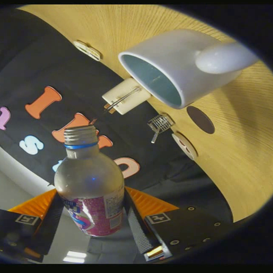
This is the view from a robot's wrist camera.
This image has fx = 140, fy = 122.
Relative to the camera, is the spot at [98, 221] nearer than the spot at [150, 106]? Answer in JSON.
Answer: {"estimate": true}
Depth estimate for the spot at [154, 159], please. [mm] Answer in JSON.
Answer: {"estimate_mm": 1261}
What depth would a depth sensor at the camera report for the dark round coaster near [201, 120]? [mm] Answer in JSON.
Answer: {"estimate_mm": 375}
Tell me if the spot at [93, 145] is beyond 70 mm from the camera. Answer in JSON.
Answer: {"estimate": true}
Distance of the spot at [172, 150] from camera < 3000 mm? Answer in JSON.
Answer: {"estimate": true}
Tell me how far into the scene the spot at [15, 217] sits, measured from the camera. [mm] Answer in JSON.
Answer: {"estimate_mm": 47}
